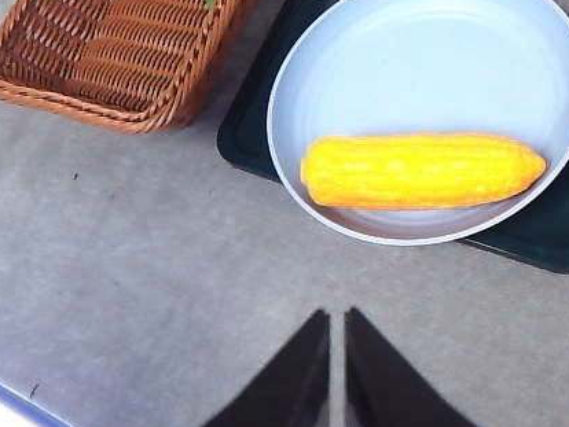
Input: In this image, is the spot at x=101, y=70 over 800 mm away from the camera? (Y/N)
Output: N
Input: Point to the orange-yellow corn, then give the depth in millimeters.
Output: x=422, y=170, 335 mm
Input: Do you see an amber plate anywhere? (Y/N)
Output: N
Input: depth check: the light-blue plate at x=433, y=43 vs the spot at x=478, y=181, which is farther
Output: light-blue plate at x=433, y=43
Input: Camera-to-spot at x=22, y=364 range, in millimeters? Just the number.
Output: 448
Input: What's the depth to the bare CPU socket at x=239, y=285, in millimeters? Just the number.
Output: No bare CPU socket in view
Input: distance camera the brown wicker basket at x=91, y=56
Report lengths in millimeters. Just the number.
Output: 525
